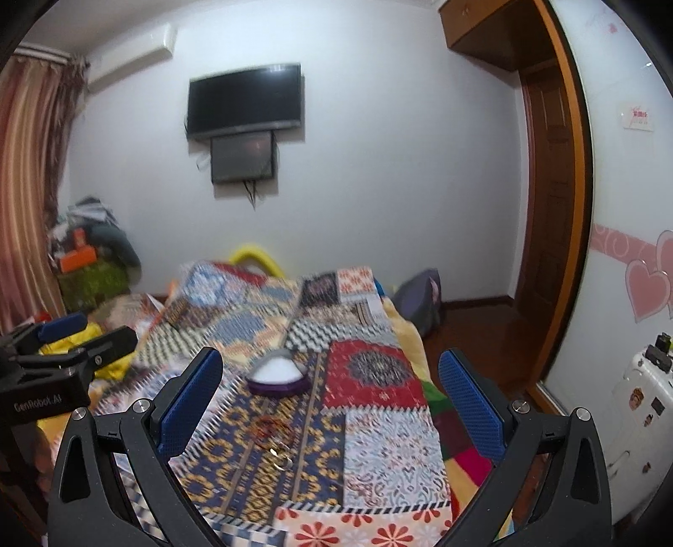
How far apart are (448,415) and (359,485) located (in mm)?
172

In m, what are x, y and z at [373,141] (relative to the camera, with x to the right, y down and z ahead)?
(0.277, -0.841, 1.430)

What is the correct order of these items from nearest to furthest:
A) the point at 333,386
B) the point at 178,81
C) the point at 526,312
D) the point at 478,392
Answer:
the point at 478,392
the point at 333,386
the point at 178,81
the point at 526,312

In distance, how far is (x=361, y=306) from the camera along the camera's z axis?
0.83 m

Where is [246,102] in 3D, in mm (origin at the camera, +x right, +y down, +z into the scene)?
(-486, -1045, 1239)

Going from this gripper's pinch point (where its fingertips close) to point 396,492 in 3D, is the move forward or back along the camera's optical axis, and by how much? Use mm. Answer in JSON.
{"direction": "forward", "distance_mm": 74}

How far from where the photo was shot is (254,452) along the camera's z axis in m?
0.27

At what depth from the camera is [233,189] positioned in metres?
1.48

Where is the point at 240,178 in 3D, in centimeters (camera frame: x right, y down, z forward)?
(-51.8, -58.7, 139.6)

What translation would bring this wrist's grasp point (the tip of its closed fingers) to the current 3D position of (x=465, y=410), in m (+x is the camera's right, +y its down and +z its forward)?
(0.054, 0.017, -0.044)

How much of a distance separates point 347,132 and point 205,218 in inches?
41.17

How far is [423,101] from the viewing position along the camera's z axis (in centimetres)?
134.3

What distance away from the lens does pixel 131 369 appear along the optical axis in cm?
41.8

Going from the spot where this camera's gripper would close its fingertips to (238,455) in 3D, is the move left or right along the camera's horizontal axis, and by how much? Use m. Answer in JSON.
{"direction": "left", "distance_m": 0.115}

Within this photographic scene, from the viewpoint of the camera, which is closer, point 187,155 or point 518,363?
point 518,363

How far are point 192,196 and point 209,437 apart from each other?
1574 millimetres

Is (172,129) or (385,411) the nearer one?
(385,411)

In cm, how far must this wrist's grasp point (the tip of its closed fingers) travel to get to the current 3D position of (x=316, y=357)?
36.0

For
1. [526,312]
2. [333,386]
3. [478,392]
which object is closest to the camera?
[478,392]

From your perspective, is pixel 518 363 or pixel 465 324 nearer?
pixel 518 363

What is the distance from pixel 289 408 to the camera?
0.35 meters

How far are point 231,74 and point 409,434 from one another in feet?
6.06

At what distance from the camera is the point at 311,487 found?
21.7cm

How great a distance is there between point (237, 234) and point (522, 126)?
2.31m

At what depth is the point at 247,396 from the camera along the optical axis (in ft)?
1.24

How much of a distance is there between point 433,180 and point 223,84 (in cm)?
148.5

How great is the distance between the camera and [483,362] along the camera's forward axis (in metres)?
1.27
